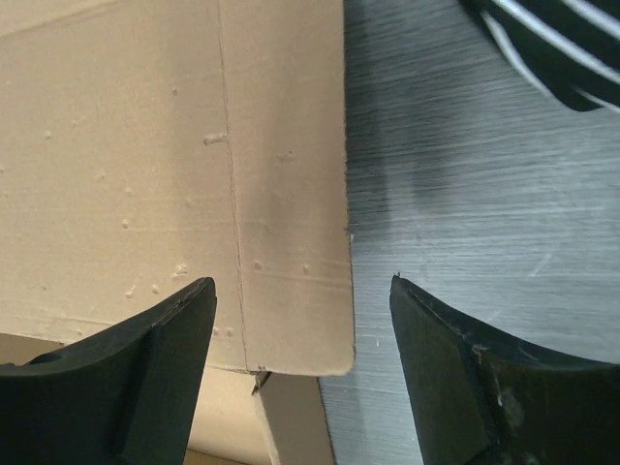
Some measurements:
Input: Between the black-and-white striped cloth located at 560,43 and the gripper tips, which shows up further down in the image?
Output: the gripper tips
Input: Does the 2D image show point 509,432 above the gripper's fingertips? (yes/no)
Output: no
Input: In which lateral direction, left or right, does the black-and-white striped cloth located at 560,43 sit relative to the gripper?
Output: right
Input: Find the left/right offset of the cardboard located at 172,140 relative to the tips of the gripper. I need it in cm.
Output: 5.8 centimetres to the left
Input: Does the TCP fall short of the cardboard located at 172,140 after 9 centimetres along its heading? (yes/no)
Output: no
